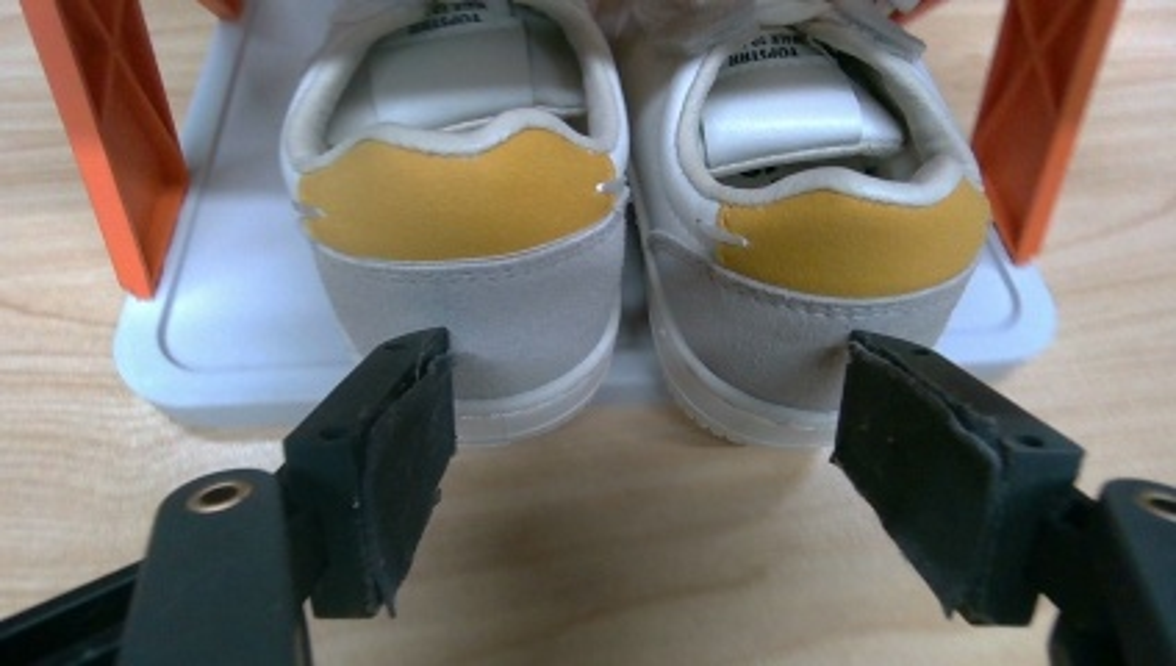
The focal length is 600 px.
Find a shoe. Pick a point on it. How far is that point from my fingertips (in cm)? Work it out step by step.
Where the fingertips would meet: pixel (642, 367), depth ~ 11.2 cm
Shoe: pixel (417, 248), depth ~ 8.2 cm
Forward = object depth - fingertip depth = 8.2 - 11.2 = -3.0 cm
Right of the fingertips ~ -3.4 cm
Down from the fingertips ~ -1.8 cm
Total distance = sqrt(forward**2 + right**2 + down**2) = sqrt((-3.0)**2 + (-3.4)**2 + (-1.8)**2) = 4.9 cm
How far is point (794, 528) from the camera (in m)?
0.141
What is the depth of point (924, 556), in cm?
7.7
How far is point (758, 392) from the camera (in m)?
0.107
